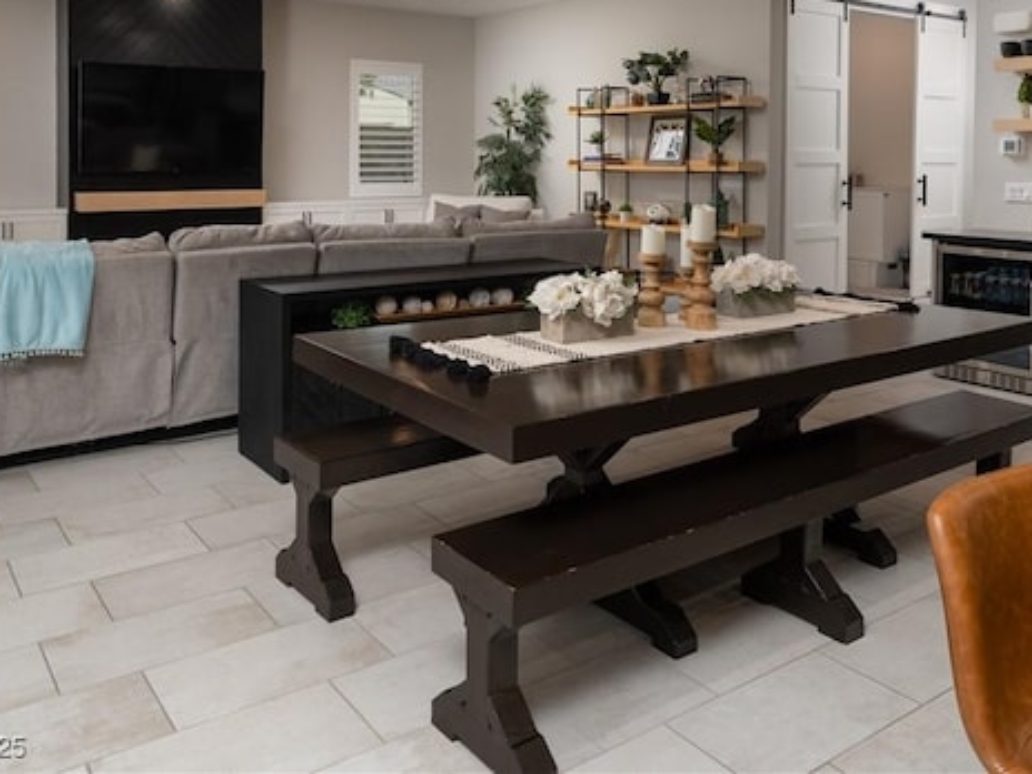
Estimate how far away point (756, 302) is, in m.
3.432
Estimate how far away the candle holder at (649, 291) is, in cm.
323.2
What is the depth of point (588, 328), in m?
2.996
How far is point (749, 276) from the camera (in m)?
3.381
